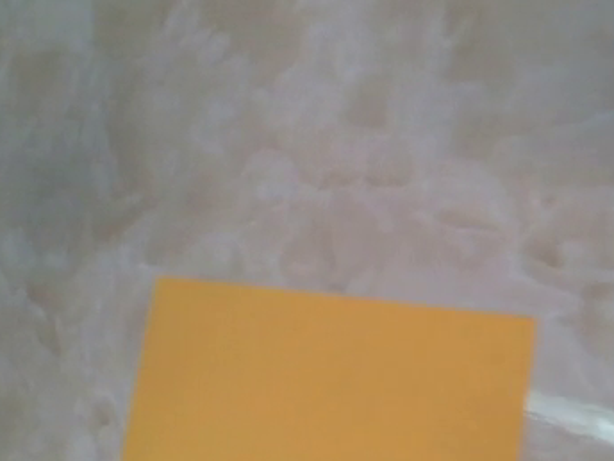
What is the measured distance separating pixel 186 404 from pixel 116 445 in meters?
0.046

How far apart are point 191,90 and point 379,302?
0.150 m

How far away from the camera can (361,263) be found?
0.860 feet

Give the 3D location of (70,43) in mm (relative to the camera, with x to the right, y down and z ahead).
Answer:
(-130, -103, 413)

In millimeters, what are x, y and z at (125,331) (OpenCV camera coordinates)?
(-82, 47, 334)

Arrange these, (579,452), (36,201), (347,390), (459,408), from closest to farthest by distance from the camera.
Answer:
(579,452) → (459,408) → (347,390) → (36,201)

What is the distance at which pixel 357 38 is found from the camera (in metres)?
0.287

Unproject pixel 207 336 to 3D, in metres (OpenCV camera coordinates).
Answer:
(-0.041, 0.045, 0.302)

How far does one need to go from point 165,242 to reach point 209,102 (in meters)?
0.067

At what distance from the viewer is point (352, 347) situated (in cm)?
25.7

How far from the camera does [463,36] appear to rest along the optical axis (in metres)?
0.256

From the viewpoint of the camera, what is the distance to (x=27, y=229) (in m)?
0.400

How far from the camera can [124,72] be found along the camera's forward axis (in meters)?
0.376

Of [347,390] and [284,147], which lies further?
[284,147]

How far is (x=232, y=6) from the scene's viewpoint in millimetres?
337

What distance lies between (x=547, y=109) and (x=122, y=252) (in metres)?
0.211

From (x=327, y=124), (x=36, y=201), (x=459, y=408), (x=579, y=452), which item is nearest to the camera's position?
(x=579, y=452)

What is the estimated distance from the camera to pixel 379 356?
0.249 meters

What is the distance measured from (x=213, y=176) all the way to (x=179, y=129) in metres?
0.036

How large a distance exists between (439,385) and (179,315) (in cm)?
13.1

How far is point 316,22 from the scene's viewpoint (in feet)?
0.992

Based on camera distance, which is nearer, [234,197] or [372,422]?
[372,422]

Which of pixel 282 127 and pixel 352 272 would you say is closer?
pixel 352 272
